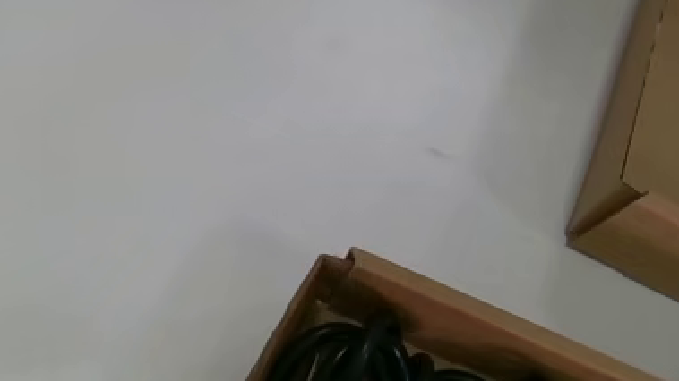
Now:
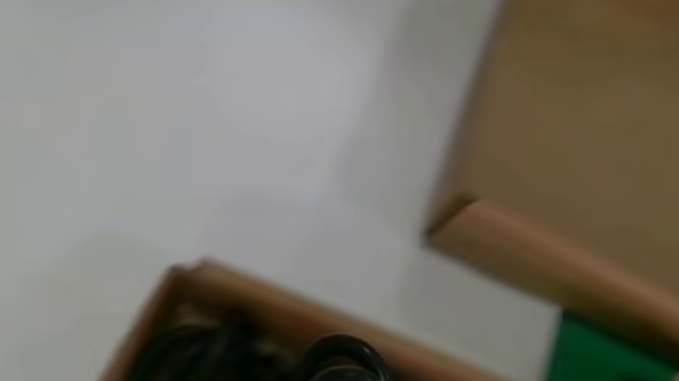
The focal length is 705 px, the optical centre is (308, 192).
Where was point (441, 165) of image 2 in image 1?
[583, 161]
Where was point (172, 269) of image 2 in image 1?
[319, 261]
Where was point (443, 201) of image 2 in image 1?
[595, 198]
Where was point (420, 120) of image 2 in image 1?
[558, 113]
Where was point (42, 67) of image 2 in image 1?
[167, 52]
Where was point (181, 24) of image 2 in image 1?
[307, 10]
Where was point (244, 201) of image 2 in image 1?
[377, 194]
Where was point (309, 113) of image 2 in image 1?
[441, 104]
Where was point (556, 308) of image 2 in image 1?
out of view
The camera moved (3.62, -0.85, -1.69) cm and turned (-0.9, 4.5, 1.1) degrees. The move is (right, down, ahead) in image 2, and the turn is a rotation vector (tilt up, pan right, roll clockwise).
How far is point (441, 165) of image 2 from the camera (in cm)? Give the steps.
In image 1: (583, 161)
Lens distortion: small
Without the rotation = (583, 161) rotated by (0.9, -4.5, -1.1) degrees = (520, 146)
Shift in x = 520 − 441 = 79 px
Pixels from centre = 520 − 308 = 212 px
Depth = (focal length × move right − pixels from centre × move ahead) ÷ shift = (705 × 3.62 − 212 × (-1.69)) ÷ 79 = (2552.1 − (-358.28)) ÷ 79 = 2910.38 ÷ 79 = 36.8 cm
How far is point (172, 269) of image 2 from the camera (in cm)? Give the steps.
In image 1: (319, 261)
Lens distortion: small
Without the rotation = (319, 261) rotated by (0.9, -4.5, -1.1) degrees = (265, 250)
Shift in x = 265 − 172 = 93 px
Pixels from centre = 265 − 308 = -43 px
Depth = (focal length × move right − pixels from centre × move ahead) ÷ shift = (705 × 3.62 − (-43) × (-1.69)) ÷ 93 = (2552.1 − 72.67) ÷ 93 = 2479.43 ÷ 93 = 26.7 cm
